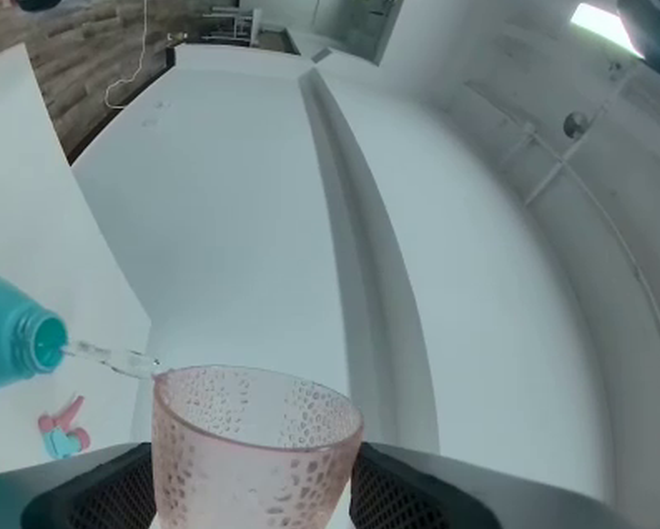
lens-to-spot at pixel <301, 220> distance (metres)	1.035
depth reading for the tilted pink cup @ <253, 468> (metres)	0.044
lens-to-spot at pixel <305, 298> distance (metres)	0.805
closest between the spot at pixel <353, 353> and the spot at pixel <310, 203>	spot at pixel <353, 353>
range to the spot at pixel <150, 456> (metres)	0.050
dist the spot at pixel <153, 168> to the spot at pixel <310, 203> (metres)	0.742
